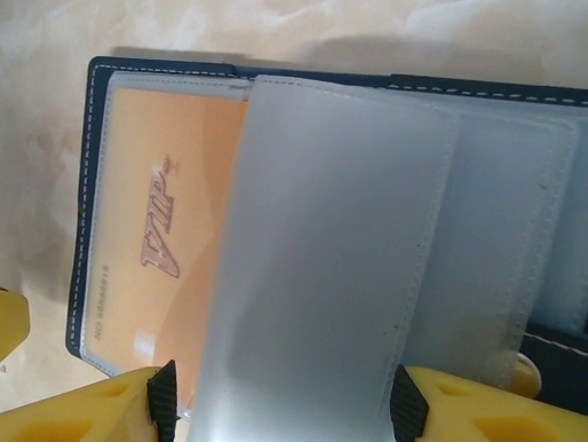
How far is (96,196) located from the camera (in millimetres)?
143

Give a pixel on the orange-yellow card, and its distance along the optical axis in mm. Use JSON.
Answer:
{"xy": [160, 271], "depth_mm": 129}

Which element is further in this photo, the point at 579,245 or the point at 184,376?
the point at 184,376

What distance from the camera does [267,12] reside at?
121 millimetres

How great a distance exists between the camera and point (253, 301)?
10.0 cm

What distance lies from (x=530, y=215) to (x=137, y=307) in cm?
10.8

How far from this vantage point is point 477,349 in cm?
8.5

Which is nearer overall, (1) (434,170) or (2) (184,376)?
(1) (434,170)

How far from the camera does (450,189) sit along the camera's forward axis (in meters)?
0.087

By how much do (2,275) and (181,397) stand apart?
11.7 cm

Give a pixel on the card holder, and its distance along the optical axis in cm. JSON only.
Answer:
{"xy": [94, 168], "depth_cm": 14.7}

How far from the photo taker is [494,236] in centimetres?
8.6

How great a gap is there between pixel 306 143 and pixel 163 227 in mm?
56

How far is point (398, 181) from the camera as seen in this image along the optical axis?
88 mm

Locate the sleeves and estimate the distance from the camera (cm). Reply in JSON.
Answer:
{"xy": [326, 282], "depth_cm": 9.4}

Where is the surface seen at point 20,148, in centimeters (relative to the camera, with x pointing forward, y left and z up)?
(18.1, 11.3, 3.0)

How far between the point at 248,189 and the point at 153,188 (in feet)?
0.140

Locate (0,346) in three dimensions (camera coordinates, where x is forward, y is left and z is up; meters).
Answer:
(0.141, 0.095, -0.040)

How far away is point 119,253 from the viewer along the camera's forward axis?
13.9cm
